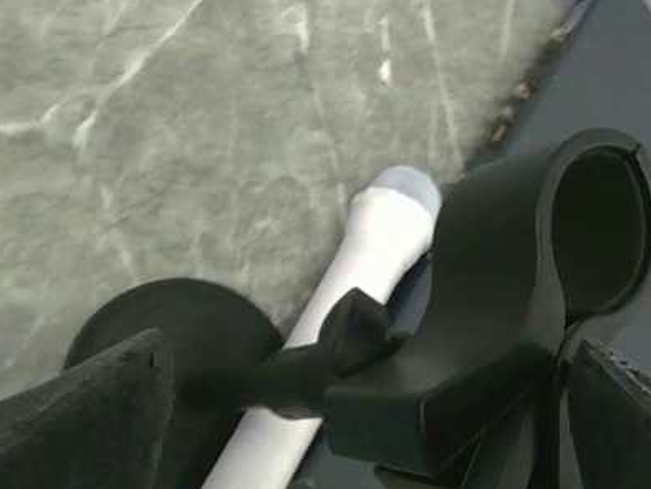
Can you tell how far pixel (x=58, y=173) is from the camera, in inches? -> 13.4 inches
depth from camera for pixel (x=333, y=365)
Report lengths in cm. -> 18.3 centimetres
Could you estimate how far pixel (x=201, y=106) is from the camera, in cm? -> 38.3 centimetres
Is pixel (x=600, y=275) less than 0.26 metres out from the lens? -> Yes
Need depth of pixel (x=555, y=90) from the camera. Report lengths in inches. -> 17.7 inches
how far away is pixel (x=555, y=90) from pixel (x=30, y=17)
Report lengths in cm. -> 30.1 centimetres
